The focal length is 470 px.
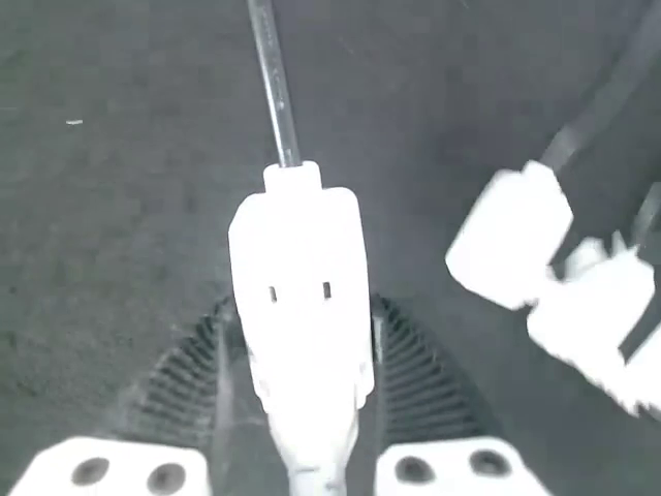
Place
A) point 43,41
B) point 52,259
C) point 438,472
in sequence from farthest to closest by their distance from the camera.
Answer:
point 52,259, point 43,41, point 438,472

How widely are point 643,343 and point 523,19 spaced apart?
0.157 metres

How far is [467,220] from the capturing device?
20.8 centimetres

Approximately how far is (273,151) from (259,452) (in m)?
0.149

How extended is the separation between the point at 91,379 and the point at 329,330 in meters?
0.162

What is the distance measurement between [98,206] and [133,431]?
15.0cm

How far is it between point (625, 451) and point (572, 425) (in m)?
0.033

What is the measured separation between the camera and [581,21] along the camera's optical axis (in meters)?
0.188

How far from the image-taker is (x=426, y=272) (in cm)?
21.4

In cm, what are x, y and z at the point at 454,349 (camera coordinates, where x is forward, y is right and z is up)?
(22.3, 6.2, -5.2)

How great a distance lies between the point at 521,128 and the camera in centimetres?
19.8

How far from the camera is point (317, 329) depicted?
12.0 centimetres

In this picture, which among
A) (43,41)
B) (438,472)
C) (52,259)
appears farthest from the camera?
(52,259)

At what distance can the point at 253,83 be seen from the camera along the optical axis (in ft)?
0.635

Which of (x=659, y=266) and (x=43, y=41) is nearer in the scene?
(x=43, y=41)

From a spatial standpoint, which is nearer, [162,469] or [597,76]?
[162,469]

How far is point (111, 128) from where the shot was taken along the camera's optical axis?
0.198 m

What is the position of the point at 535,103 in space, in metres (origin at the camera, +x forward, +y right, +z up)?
(0.196, 0.088, 0.057)

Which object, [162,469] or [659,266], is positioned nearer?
[162,469]

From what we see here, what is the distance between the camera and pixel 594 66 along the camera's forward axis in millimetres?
192

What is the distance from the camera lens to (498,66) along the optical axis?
19.2 cm

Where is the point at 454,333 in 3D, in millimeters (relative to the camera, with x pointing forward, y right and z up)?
(221, 61, -43)

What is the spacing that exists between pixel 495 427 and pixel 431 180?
135 mm
